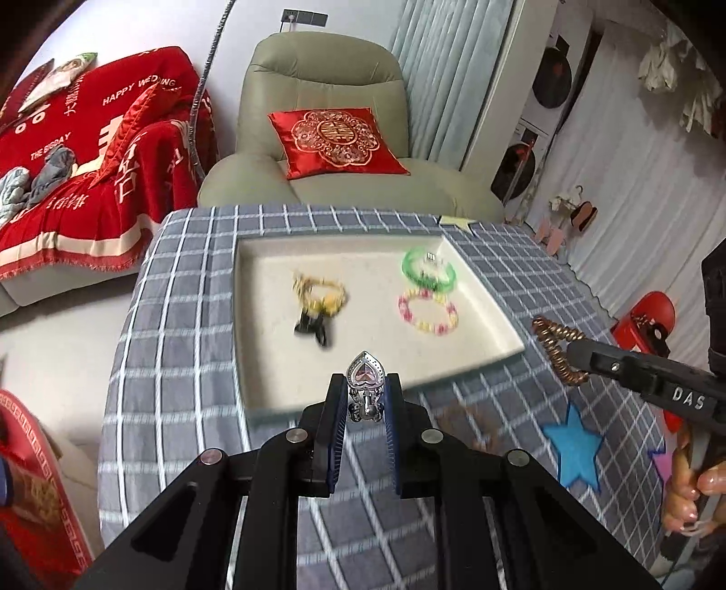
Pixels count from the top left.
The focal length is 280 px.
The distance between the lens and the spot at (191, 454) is 16.4cm.
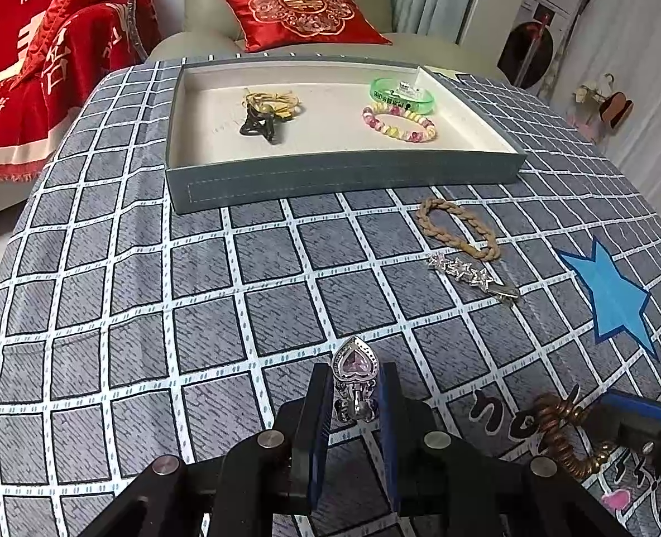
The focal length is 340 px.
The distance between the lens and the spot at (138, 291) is 16.8cm.
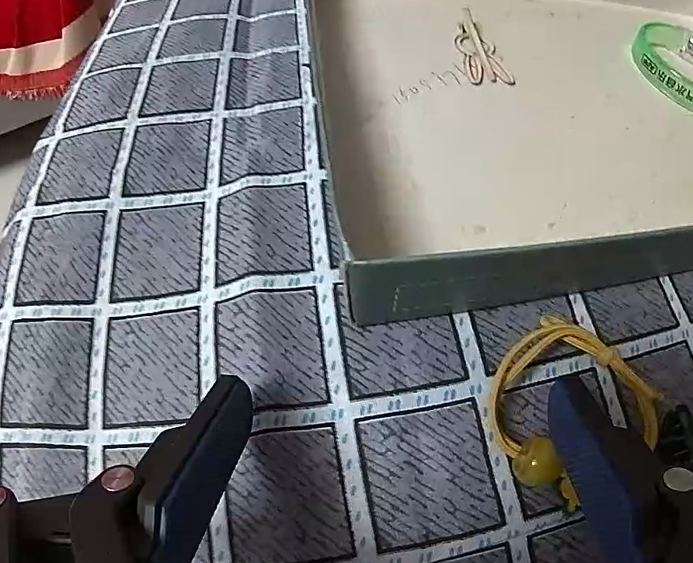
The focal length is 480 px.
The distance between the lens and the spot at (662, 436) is 11.4cm.
